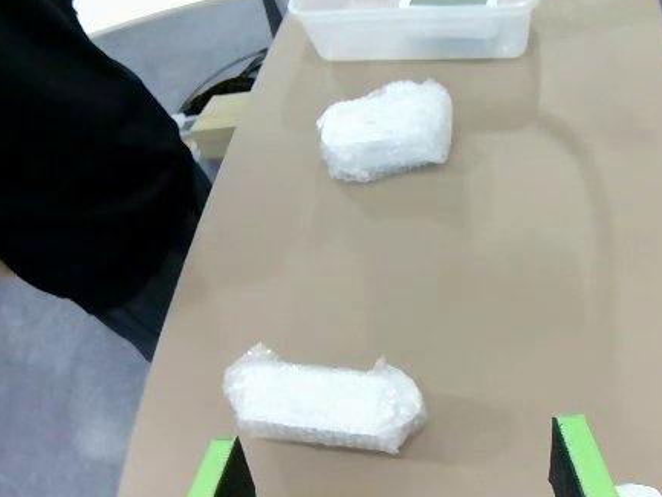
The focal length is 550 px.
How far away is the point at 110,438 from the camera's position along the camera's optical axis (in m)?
1.643

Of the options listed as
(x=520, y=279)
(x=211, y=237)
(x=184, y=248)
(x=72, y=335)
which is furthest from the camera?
(x=72, y=335)

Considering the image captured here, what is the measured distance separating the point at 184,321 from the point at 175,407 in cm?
10.0

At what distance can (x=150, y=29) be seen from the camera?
2.749 meters

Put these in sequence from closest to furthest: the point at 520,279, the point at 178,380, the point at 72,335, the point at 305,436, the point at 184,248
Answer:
the point at 305,436
the point at 520,279
the point at 178,380
the point at 184,248
the point at 72,335

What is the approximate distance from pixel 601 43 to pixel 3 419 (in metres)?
2.195

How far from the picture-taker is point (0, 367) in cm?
193.7

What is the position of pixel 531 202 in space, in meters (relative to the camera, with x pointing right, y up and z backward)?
(0.214, 0.051, -0.570)

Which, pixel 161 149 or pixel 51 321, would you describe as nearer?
pixel 161 149

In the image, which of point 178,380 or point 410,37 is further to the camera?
point 410,37

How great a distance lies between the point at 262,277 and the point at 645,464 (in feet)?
1.429

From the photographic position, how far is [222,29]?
8.284 feet

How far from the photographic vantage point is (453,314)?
0.530 m

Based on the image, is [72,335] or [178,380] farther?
[72,335]

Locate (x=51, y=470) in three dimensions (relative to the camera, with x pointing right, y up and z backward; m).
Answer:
(-0.982, -0.733, -1.642)

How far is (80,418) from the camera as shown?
1716 millimetres

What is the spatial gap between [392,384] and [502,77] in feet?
1.470

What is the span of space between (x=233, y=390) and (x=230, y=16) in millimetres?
2502

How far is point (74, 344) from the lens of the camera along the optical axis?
6.150 feet

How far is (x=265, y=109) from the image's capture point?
0.760 metres

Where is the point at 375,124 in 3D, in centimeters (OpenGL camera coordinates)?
(4.7, 13.7, -60.2)

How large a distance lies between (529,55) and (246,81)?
1.660 metres

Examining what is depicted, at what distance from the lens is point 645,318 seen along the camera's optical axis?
46.9cm
